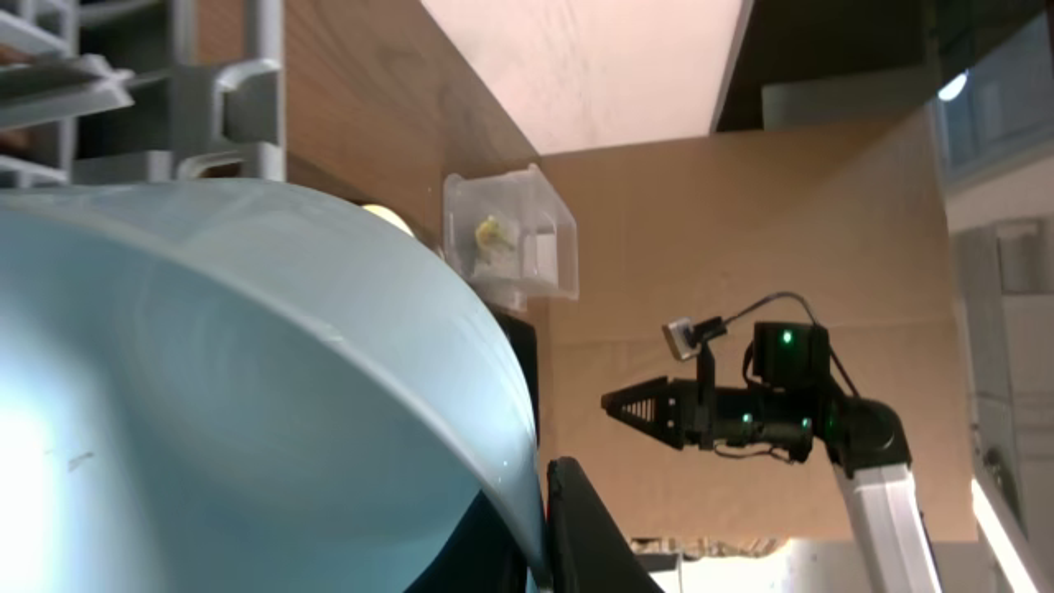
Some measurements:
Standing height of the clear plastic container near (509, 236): 9.9 cm
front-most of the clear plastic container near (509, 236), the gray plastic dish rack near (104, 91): The gray plastic dish rack
